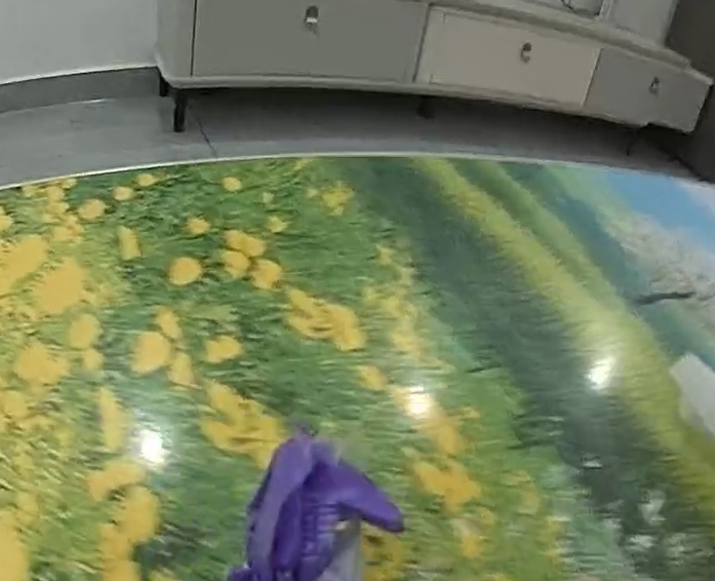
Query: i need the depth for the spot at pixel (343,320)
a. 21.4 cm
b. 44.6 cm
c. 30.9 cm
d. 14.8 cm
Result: a
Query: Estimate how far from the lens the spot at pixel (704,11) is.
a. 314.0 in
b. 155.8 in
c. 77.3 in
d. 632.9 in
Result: c
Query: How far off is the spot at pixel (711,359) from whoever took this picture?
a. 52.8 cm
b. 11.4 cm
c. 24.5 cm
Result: c
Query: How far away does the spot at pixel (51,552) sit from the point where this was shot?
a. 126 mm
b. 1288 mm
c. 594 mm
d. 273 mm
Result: a
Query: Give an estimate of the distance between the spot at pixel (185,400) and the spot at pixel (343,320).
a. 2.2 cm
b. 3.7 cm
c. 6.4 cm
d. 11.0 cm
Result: c
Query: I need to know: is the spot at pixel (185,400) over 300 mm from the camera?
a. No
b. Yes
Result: a
